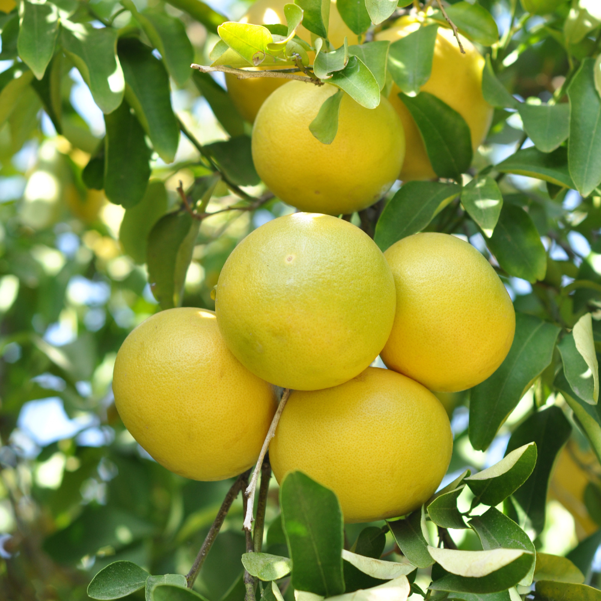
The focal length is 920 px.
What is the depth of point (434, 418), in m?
0.62
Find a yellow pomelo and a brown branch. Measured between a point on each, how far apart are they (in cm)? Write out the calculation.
Yellow pomelo: pixel (305, 302), depth ≈ 56.4 cm
Brown branch: pixel (216, 527), depth ≈ 64.0 cm
Gap in the image plane ≈ 16.8 cm
Depth gap = 64.0 - 56.4 = 7.6 cm
Straight-line distance = √(gap in the image plane² + depth gap²) = √(16.8² + 7.6²) = 18.4 cm
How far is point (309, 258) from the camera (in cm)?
57.2
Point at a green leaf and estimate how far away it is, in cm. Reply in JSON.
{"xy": [510, 379], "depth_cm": 68.4}
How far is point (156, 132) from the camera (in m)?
0.76
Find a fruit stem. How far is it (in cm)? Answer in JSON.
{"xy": [261, 460], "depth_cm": 57.5}
